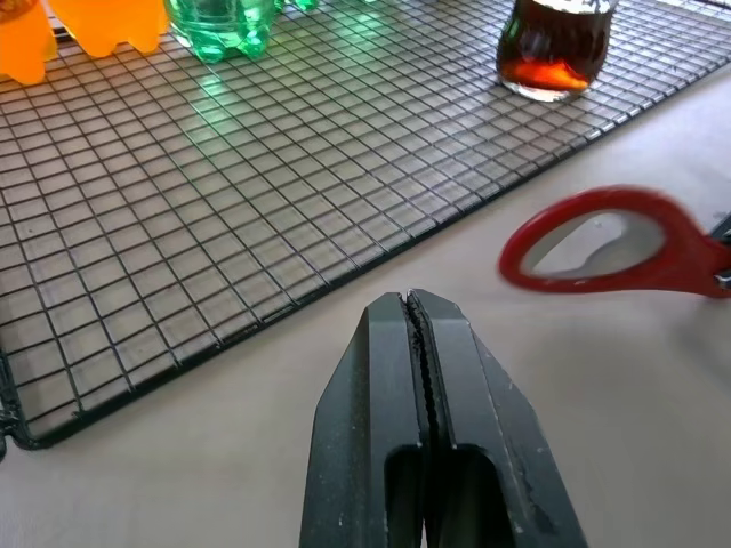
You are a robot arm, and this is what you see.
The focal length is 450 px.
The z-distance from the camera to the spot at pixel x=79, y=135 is 208 millimetres.
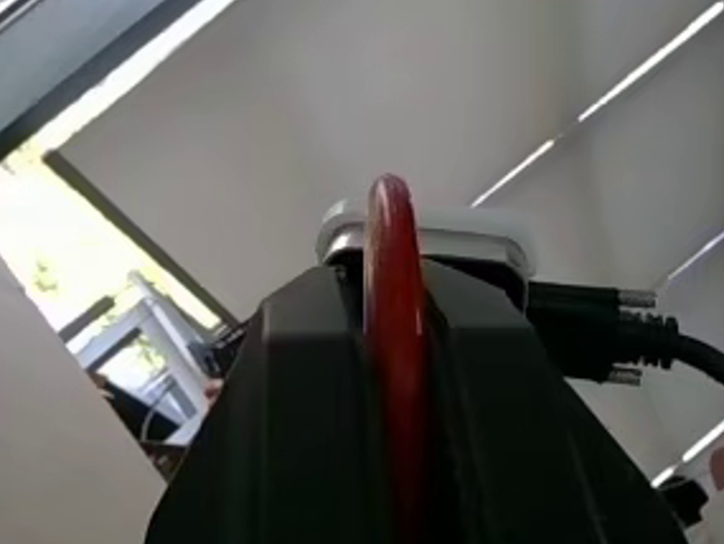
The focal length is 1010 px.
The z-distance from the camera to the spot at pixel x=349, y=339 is 76 millimetres.
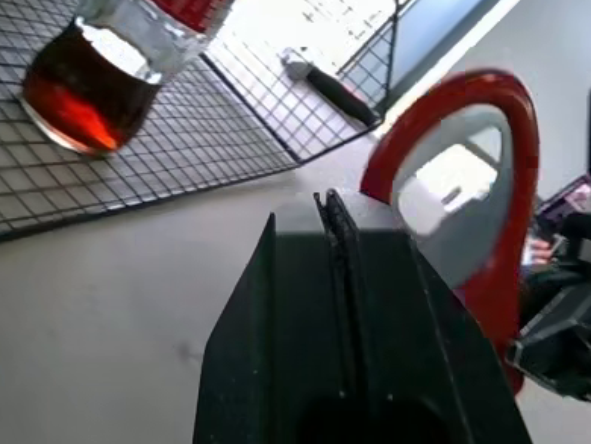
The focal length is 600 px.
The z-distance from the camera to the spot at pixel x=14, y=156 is 221 millimetres.
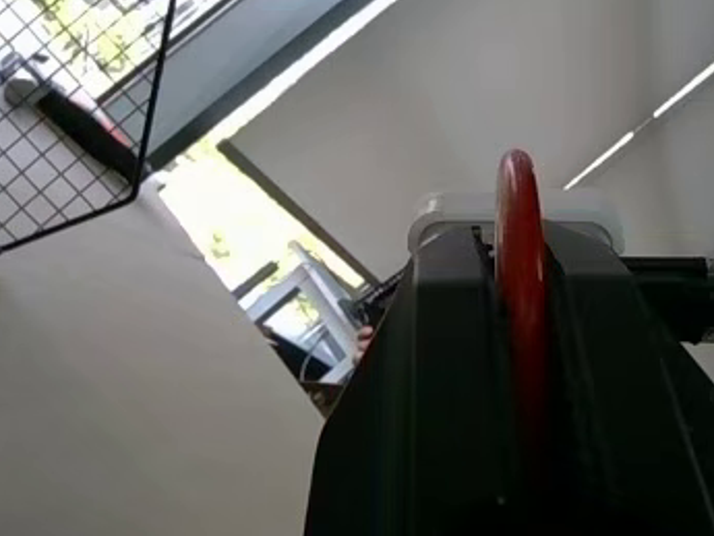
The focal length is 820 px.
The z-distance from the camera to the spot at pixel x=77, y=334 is 417 millimetres.
